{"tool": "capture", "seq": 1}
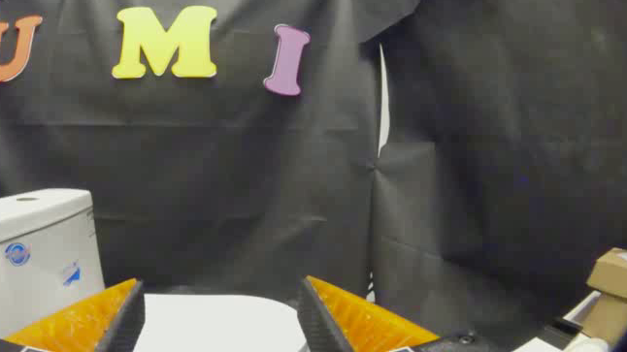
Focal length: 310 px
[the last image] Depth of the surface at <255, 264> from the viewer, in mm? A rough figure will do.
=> ~1262 millimetres
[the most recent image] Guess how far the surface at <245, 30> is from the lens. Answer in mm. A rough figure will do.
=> ~1072 millimetres
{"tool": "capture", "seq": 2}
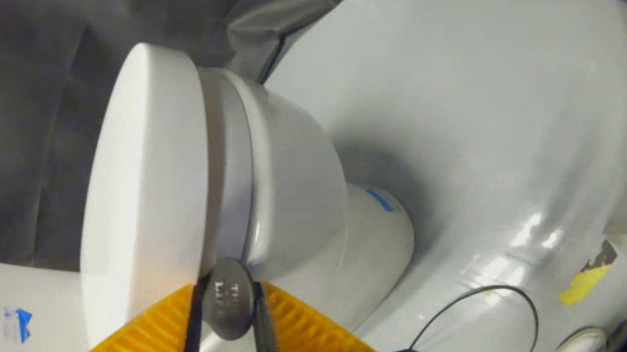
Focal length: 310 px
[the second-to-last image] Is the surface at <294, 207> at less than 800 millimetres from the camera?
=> nope
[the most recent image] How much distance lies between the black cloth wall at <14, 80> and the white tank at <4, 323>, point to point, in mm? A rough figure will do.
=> ~754 millimetres
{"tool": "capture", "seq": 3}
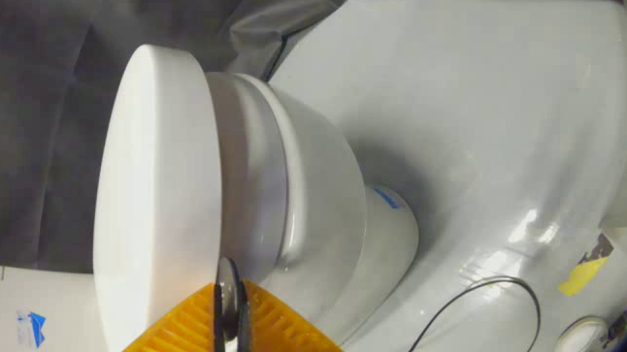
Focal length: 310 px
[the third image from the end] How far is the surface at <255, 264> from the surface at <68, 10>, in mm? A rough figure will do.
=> ~1464 millimetres
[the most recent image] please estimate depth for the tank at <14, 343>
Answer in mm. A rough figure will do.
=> ~230 millimetres
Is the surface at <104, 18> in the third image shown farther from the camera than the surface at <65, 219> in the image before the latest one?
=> nope
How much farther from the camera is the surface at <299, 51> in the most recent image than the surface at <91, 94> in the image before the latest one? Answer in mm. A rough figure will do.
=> 199 millimetres
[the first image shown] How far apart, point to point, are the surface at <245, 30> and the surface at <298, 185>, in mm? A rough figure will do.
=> ~739 millimetres
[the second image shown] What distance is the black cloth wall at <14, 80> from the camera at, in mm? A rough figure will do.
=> ~528 millimetres
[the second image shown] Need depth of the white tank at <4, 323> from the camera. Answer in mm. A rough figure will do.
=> ~247 millimetres
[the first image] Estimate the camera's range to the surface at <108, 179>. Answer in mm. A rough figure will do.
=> ~994 millimetres
